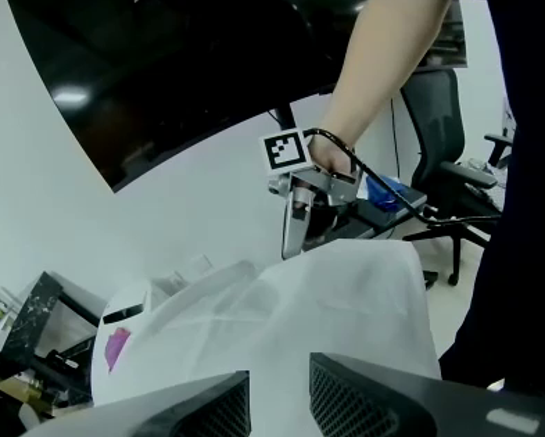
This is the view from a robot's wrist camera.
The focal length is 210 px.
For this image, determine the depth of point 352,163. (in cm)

31.8

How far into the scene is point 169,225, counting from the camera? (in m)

0.934

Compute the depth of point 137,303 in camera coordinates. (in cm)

81.1

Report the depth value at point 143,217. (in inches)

34.6

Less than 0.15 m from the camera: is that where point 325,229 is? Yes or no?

no

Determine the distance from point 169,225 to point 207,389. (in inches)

38.7

